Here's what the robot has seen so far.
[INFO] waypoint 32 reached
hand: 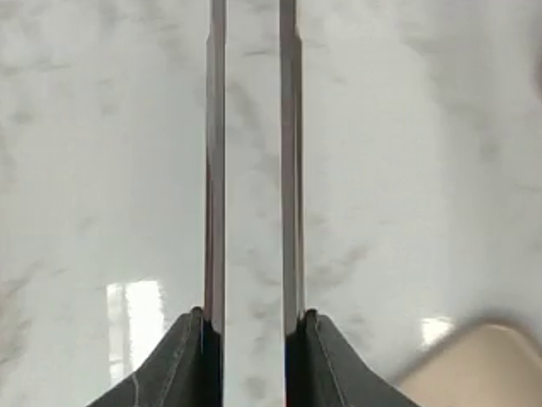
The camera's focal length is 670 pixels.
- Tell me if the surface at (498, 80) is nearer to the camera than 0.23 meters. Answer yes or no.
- No.
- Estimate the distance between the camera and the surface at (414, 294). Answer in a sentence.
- The distance from the camera to the surface at (414, 294) is 0.345 meters.
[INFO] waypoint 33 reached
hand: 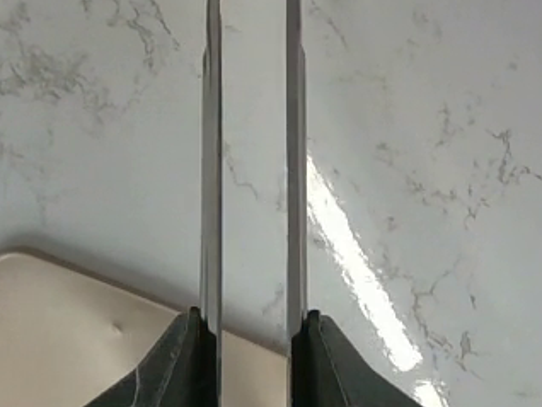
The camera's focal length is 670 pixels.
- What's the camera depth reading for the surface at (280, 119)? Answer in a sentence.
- The surface at (280, 119) lies at roughly 0.295 meters from the camera.
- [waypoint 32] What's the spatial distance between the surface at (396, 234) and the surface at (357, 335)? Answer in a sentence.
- Taking depth into account, the surface at (396, 234) and the surface at (357, 335) are 0.056 meters apart.
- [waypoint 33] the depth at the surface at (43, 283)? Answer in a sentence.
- The camera is separated from the surface at (43, 283) by 0.298 meters.
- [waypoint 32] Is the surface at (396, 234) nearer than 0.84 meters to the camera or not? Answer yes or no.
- Yes.
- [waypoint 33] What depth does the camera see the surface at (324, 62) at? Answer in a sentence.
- The surface at (324, 62) is at a depth of 0.292 meters.
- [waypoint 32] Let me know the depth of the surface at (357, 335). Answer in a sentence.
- Relative to the camera, the surface at (357, 335) sits at a depth of 0.347 meters.
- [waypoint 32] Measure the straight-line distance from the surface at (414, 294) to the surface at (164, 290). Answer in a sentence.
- The distance separating the surface at (414, 294) and the surface at (164, 290) is roughly 0.134 meters.
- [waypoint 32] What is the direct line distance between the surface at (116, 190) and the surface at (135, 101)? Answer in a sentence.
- The distance separating the surface at (116, 190) and the surface at (135, 101) is roughly 0.050 meters.
